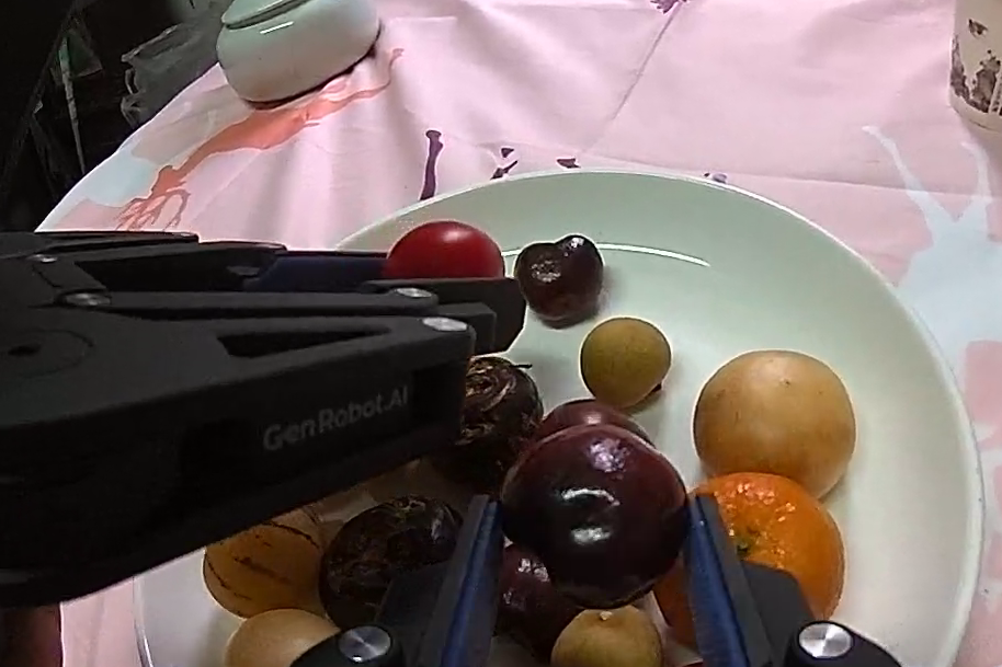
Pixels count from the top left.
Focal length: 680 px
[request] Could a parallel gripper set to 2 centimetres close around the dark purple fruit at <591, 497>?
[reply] Nope
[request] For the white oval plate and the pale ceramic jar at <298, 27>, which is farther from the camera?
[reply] The pale ceramic jar
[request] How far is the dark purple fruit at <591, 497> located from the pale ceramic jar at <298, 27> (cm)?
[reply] 47.3 centimetres
